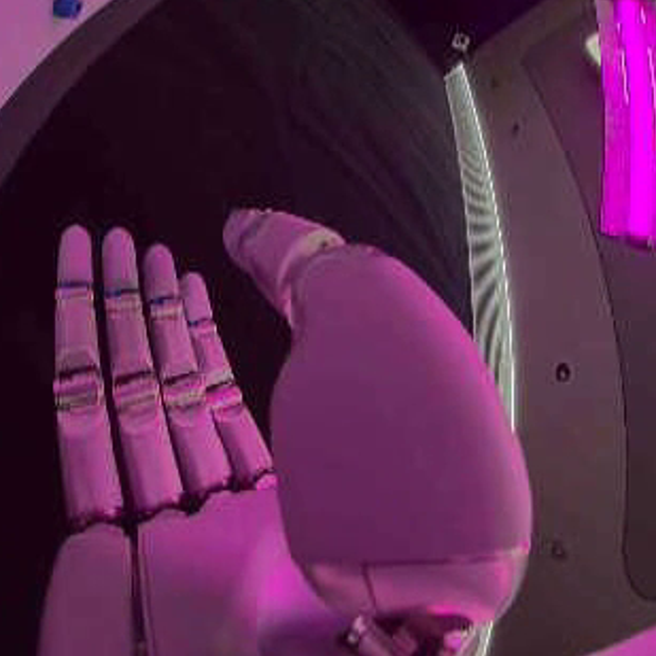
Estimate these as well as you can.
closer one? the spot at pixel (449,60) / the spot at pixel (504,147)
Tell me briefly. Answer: The spot at pixel (504,147), I think.
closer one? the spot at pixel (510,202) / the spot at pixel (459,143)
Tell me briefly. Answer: The spot at pixel (510,202), I think.
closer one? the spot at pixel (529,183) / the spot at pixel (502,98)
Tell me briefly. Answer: The spot at pixel (529,183), I think.
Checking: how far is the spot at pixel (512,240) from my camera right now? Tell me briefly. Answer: That's 4.8 feet.
